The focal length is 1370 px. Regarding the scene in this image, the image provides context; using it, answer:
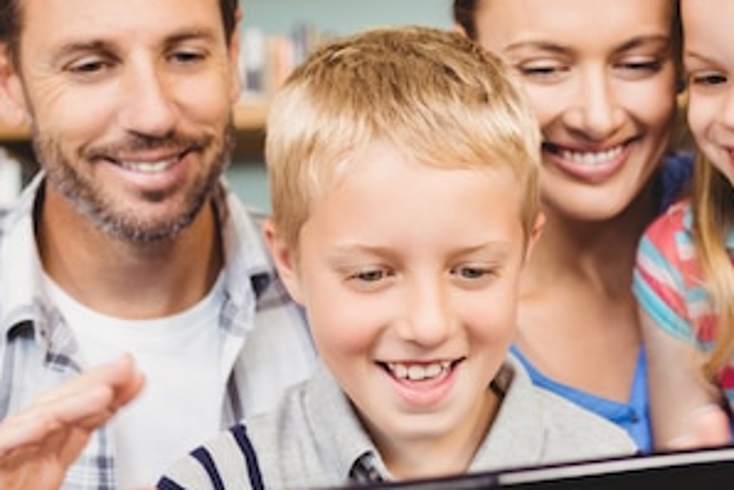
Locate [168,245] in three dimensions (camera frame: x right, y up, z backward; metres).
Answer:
(-0.23, 0.00, -1.62)

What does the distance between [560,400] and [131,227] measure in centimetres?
54

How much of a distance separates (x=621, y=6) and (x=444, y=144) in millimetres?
435

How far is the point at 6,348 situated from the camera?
152 cm

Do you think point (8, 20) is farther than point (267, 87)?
No

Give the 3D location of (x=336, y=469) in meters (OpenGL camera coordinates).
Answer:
(-0.03, -0.20, -1.21)

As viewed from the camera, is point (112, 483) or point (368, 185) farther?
point (112, 483)

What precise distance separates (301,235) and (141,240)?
41 cm

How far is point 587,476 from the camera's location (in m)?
0.83

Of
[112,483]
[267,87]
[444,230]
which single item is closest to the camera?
[444,230]

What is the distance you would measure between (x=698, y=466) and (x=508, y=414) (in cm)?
43

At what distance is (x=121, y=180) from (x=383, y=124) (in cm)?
50

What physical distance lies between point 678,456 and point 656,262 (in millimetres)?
709

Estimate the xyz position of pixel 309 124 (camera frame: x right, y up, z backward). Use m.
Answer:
(-0.05, 0.11, -1.22)

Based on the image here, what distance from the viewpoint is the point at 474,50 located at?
4.29ft

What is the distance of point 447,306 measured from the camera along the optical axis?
114cm

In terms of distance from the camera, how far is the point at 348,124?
3.92 feet

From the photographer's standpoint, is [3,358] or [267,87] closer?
[3,358]

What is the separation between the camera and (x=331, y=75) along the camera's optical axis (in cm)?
126

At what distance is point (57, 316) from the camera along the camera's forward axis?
1.55 meters

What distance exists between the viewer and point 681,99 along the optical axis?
67.9 inches

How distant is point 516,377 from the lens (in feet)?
4.31

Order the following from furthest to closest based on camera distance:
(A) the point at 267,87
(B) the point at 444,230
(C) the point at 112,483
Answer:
(A) the point at 267,87
(C) the point at 112,483
(B) the point at 444,230
